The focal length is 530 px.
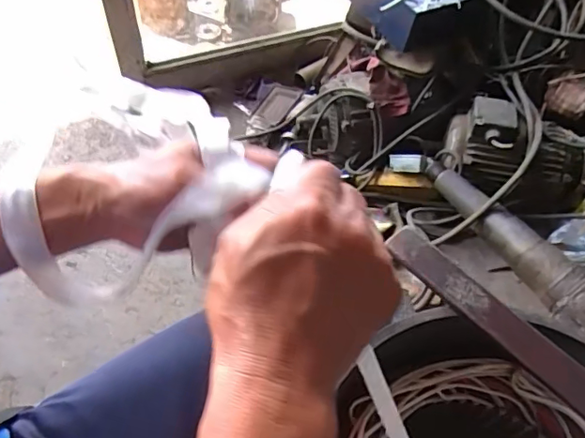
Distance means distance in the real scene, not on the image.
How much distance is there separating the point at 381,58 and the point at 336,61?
128 millimetres

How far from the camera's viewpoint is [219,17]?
1561 mm

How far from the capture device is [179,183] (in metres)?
0.335

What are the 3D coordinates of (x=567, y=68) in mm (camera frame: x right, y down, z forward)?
(577, -315, 1109)

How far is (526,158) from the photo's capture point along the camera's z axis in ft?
3.218

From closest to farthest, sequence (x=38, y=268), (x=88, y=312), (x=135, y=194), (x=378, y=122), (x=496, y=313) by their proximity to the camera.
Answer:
(x=135, y=194), (x=38, y=268), (x=496, y=313), (x=88, y=312), (x=378, y=122)

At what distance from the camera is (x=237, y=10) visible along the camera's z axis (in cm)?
135.5

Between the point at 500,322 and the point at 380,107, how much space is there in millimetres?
677

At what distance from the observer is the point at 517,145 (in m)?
1.010

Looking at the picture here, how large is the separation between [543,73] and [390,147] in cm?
38.4

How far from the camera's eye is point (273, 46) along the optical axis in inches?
53.80

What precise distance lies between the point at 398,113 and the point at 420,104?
47 mm

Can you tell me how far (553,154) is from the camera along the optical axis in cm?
101.1

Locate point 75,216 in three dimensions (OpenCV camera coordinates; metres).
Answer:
(-0.151, -0.002, 0.373)

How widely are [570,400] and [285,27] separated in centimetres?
111.7

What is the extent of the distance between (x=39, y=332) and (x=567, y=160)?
1030 mm

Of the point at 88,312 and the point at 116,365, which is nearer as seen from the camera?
the point at 116,365

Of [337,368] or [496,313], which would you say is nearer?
[337,368]

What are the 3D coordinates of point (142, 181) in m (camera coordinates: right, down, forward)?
(-0.098, -0.024, 0.348)

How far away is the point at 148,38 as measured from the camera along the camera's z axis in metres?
1.525

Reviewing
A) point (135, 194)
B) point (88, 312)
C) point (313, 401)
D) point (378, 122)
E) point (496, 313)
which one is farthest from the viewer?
point (378, 122)

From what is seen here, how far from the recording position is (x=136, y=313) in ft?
3.235

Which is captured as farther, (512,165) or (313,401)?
(512,165)
